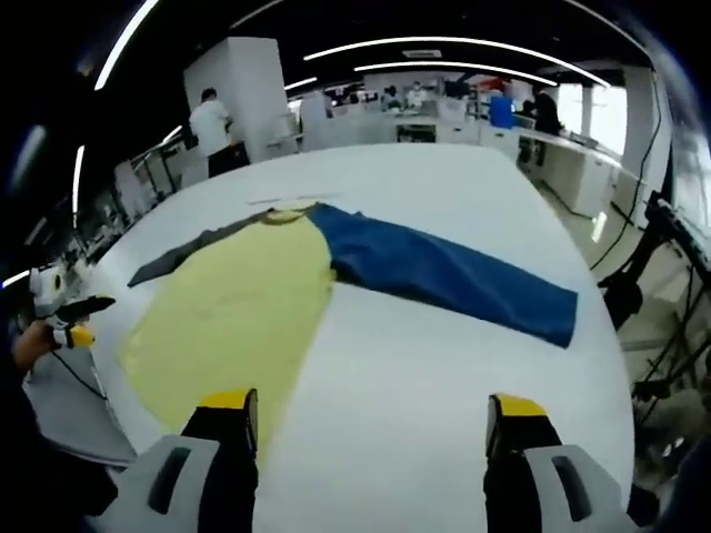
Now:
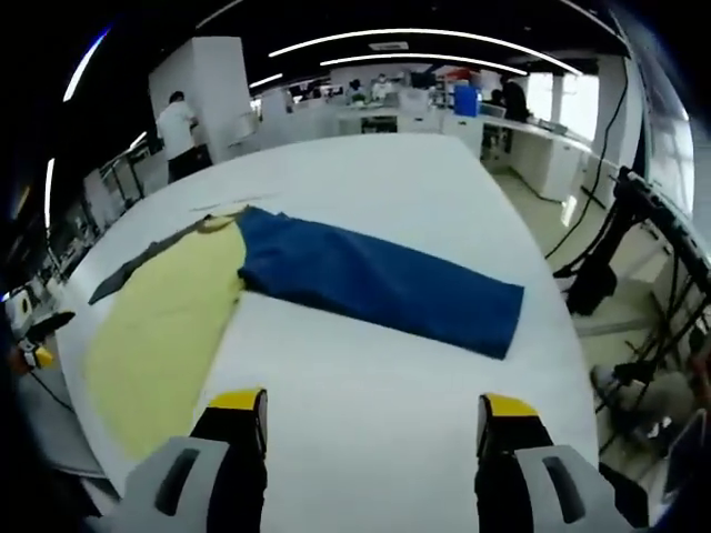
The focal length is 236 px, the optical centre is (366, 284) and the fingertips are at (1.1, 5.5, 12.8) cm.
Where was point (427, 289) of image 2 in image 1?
[505, 289]
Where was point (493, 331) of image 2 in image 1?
[558, 327]
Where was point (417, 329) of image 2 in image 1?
[503, 321]
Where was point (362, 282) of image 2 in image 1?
[452, 280]
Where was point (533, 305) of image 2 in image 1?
[585, 309]
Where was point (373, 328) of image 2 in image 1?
[469, 320]
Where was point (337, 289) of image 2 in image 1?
[431, 284]
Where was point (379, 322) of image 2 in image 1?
[473, 315]
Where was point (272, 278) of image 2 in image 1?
[368, 271]
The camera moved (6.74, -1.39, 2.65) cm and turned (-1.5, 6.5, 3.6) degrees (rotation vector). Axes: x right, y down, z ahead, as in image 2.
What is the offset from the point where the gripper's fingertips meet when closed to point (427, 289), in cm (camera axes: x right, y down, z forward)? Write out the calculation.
Same point in image 1: (505, 289)
Lens distortion: too large to triangulate
Estimated depth ~ 20.6 cm
Right of the camera = (x - centre x) * depth / focal length = (427 - 366) * 20.6 / 236 = 5.3 cm
Down from the camera = (y - centre y) * depth / focal length = (289 - 284) * 20.6 / 236 = 0.4 cm
From the fingertips = (right, down, depth) - fingertips = (5.3, 0.4, 20.6) - (1.1, 5.5, 12.8) = (4.2, -5.1, 7.8) cm
Between the fingers? no
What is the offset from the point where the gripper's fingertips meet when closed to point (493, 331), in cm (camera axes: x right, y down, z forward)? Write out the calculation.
Same point in image 1: (558, 327)
Lens distortion: too large to triangulate
Estimated depth ~ 17.0 cm
Right of the camera ~ 10.4 cm
Down from the camera ~ 3.9 cm
From the fingertips = (right, down, depth) - fingertips = (10.4, 3.9, 17.0) - (1.1, 5.5, 12.8) = (9.3, -1.6, 4.2) cm
Between the fingers? no
